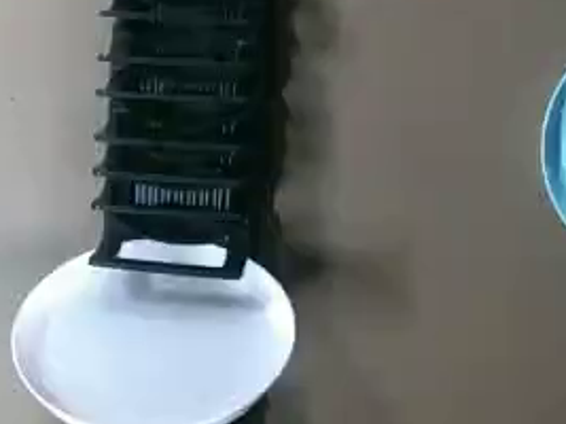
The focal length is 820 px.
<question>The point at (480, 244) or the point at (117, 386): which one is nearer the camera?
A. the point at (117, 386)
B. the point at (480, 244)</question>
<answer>A. the point at (117, 386)</answer>
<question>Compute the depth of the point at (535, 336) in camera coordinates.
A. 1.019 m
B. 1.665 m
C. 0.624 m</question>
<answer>C. 0.624 m</answer>
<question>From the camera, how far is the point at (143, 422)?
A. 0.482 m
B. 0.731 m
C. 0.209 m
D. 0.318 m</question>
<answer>A. 0.482 m</answer>
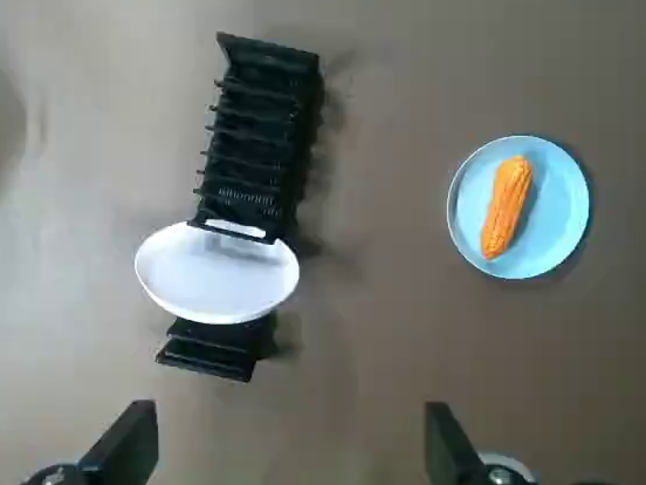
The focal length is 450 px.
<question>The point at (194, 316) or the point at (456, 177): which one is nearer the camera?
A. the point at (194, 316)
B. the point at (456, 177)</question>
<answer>A. the point at (194, 316)</answer>
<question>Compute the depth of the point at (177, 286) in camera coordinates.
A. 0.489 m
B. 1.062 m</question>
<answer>A. 0.489 m</answer>
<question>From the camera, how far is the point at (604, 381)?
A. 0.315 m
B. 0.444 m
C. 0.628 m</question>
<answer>C. 0.628 m</answer>
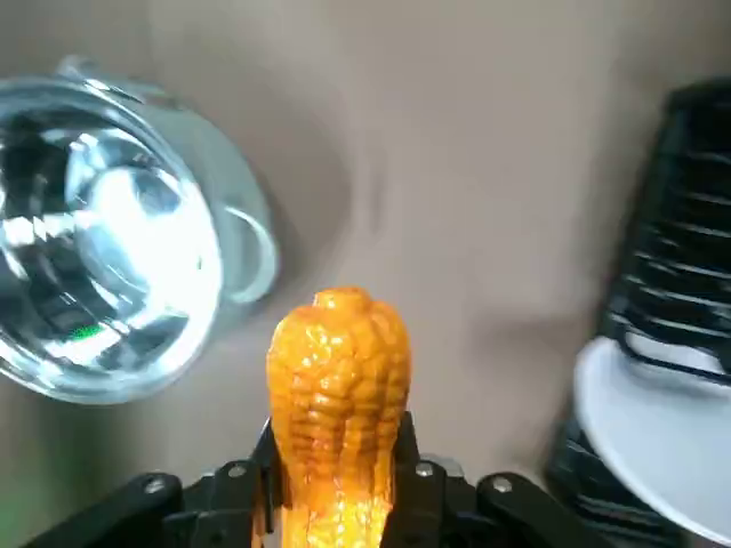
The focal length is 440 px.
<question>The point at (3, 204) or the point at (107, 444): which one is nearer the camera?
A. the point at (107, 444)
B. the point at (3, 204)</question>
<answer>B. the point at (3, 204)</answer>
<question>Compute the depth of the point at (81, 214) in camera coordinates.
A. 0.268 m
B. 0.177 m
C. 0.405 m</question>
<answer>C. 0.405 m</answer>
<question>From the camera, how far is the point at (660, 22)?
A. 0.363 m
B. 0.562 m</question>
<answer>A. 0.363 m</answer>
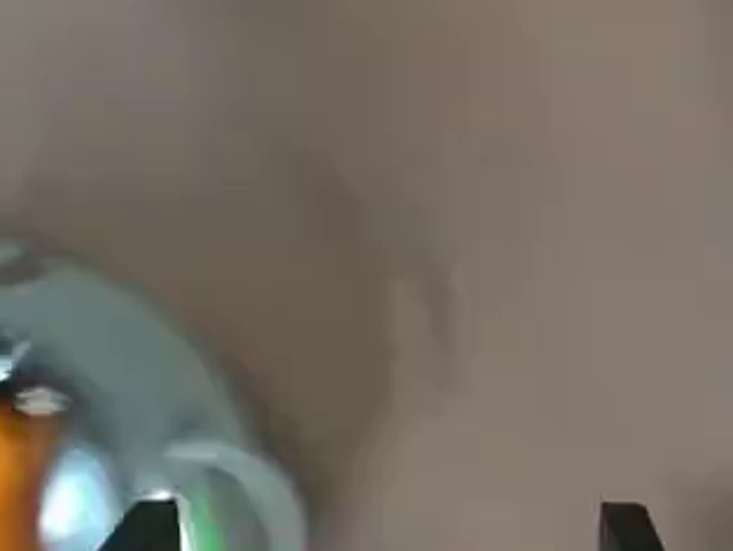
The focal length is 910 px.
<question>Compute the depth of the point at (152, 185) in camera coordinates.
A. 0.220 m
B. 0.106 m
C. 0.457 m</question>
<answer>C. 0.457 m</answer>
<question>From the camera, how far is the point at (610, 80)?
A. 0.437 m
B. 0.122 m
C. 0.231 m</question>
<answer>A. 0.437 m</answer>
